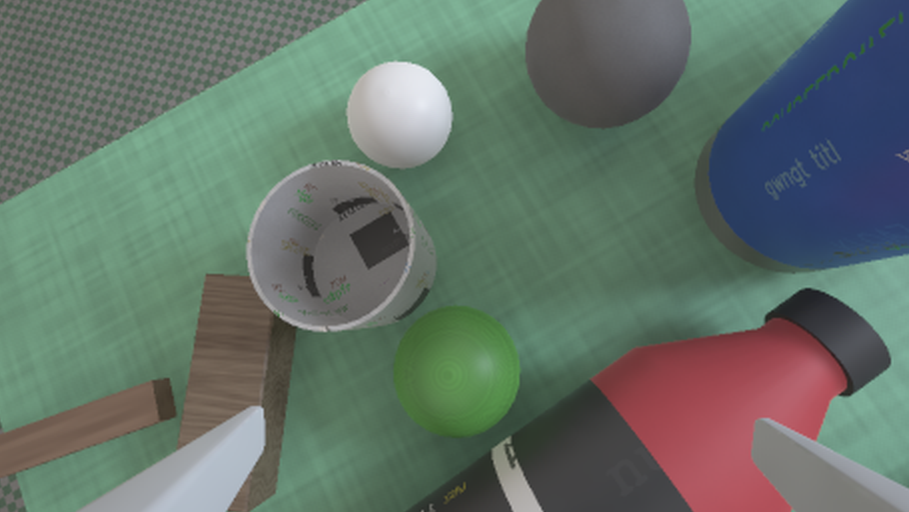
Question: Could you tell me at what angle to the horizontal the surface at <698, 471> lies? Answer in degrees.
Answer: ~6°

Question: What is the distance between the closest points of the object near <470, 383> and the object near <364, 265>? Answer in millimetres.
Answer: ~6 millimetres

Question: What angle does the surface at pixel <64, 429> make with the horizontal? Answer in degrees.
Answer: ~0°

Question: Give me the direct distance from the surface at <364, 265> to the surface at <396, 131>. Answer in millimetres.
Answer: ~54 millimetres

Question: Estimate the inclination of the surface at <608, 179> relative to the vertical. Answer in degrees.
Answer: ~90°

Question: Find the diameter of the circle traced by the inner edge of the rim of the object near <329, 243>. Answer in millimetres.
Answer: ~49 millimetres

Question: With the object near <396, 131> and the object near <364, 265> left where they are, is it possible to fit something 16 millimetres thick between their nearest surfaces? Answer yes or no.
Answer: no

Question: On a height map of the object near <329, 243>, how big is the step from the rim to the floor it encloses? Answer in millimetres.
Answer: ~44 millimetres

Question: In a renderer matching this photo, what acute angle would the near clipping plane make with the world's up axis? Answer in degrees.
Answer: ~79°

